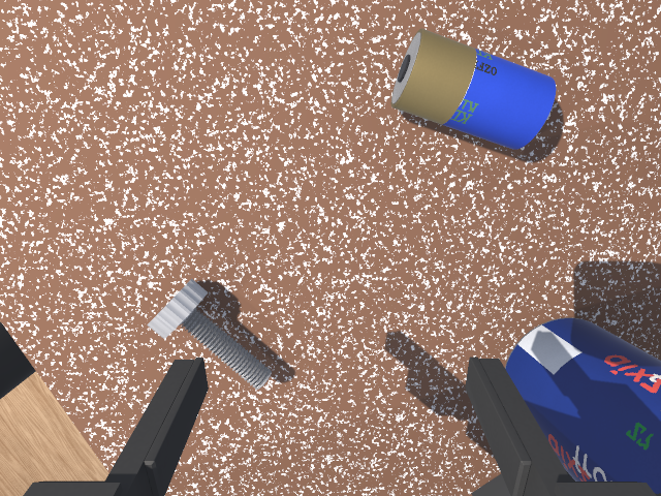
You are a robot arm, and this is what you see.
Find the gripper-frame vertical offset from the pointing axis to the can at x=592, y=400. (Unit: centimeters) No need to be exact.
Down by 5 cm

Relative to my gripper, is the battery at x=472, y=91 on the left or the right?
Right

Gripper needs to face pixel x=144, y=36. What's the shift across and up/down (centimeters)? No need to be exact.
Left by 9 cm, up by 9 cm

